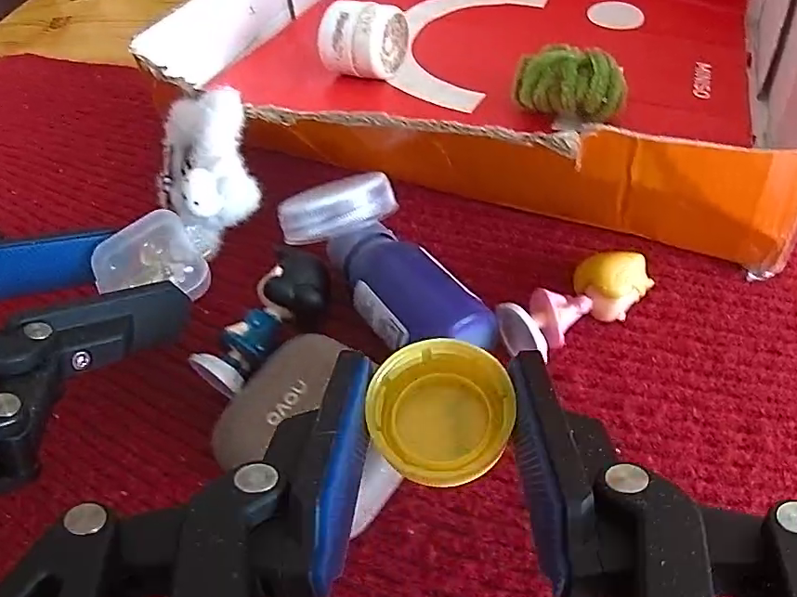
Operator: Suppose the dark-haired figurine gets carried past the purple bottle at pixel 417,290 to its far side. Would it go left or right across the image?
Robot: right
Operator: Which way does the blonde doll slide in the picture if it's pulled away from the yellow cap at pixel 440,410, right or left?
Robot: right
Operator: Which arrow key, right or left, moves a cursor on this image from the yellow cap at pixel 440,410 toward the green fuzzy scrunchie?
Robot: right
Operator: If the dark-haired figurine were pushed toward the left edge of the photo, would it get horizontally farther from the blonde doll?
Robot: yes
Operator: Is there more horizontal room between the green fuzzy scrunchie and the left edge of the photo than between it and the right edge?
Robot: yes
